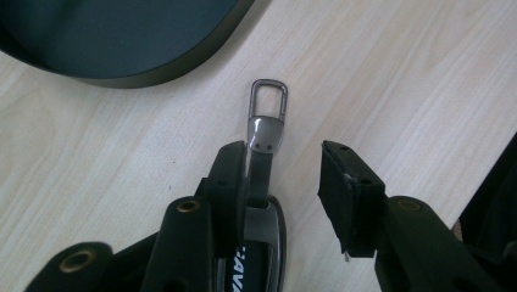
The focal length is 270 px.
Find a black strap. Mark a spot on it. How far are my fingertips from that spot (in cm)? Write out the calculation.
Where the fingertips would meet: at (281, 163), depth ≈ 11.4 cm
Black strap: at (261, 161), depth ≈ 14.9 cm
Ahead = object depth - fingertip depth = 14.9 - 11.4 = 3.5 cm
Right of the fingertips ≈ -0.8 cm
Down from the fingertips ≈ 0.1 cm
Distance = √(ahead² + right² + down²) = √(3.5² + (-0.8)² + 0.1²) = 3.6 cm
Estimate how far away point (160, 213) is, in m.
0.16
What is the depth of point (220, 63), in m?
0.15
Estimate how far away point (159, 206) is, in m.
0.16
